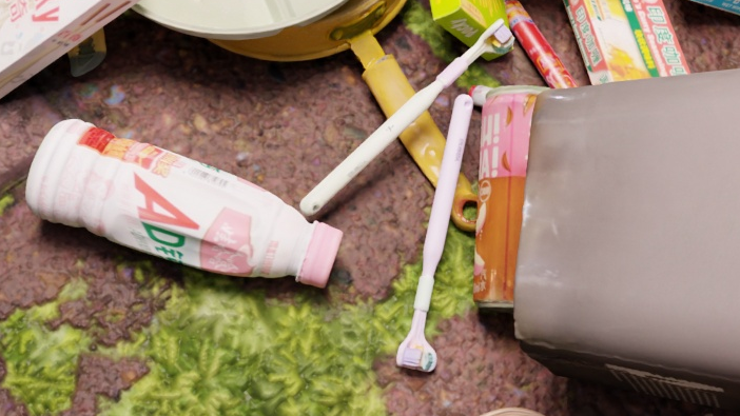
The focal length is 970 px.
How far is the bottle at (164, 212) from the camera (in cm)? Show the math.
Edges: (32, 158), (336, 258)
Actual size ≈ 20.7 cm
Size in pixels = √((336 − 32)² + (258 − 158)²) = 320 px
Depth = focal length × actual size ÷ size in pixels = 970 × 20.7 ÷ 320 = 62.7 cm
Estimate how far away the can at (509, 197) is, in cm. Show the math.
Edges: (517, 86), (481, 306)
Actual size ≈ 15.0 cm
Size in pixels = √((517 − 481)² + (306 − 86)²) = 223 px
Depth = focal length × actual size ÷ size in pixels = 970 × 15.0 ÷ 223 = 65.2 cm
